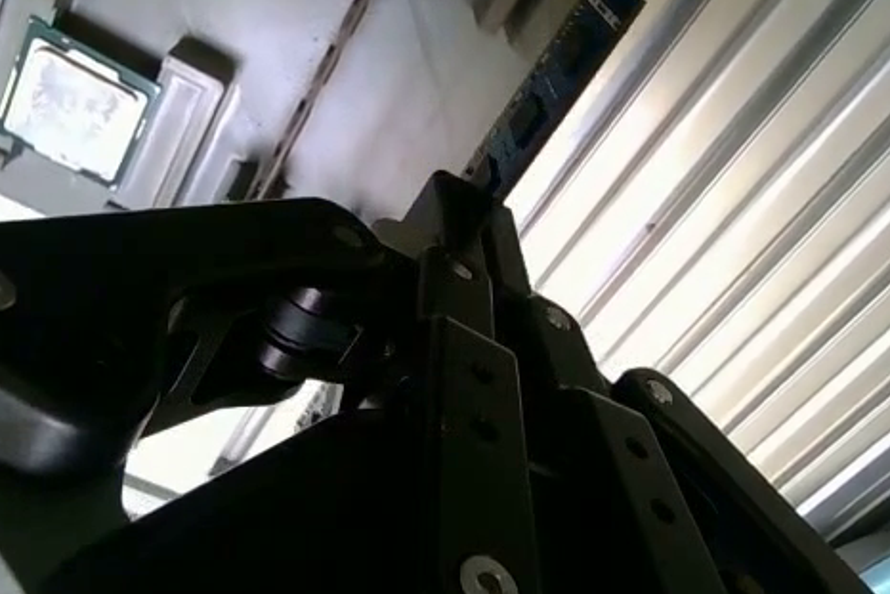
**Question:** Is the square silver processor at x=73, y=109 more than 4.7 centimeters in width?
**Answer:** nope

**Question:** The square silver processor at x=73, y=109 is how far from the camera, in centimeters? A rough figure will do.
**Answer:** 21 centimeters

